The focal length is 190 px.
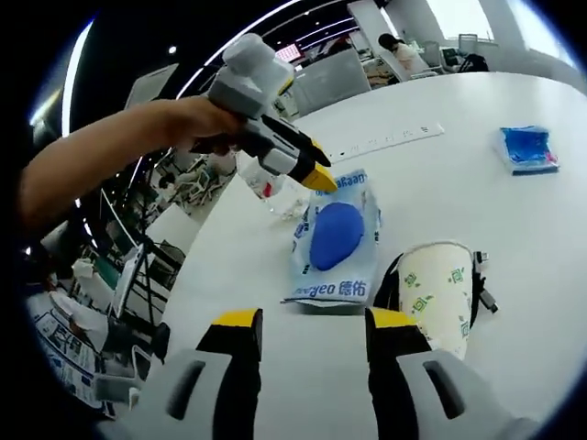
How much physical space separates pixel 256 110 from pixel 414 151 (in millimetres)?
302

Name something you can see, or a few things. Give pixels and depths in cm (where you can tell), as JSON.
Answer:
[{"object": "pack", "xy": [335, 238], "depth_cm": 26.6}, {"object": "cup", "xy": [436, 289], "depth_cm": 10.4}, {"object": "clear plastic bottle", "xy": [261, 188]}, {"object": "person", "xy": [404, 50]}]

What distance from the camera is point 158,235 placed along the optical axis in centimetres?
150.5

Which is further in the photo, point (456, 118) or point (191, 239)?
point (191, 239)

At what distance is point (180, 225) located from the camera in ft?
5.69

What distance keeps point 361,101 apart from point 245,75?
72.3 cm

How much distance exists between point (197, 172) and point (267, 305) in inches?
154.76

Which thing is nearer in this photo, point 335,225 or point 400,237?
point 400,237

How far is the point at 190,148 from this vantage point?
167 millimetres

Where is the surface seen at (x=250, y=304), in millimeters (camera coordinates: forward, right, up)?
(279, -95, -131)

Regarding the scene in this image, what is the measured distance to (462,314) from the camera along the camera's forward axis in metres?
0.09

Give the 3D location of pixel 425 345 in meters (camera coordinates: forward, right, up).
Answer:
(0.062, 0.050, -0.054)

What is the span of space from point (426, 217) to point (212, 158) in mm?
4043

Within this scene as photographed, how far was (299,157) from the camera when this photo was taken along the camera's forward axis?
0.19 metres

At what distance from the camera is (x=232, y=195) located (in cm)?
64.5

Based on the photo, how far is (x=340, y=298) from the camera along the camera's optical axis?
0.20 m

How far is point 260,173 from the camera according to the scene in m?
0.30

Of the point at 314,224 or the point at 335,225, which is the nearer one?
the point at 335,225
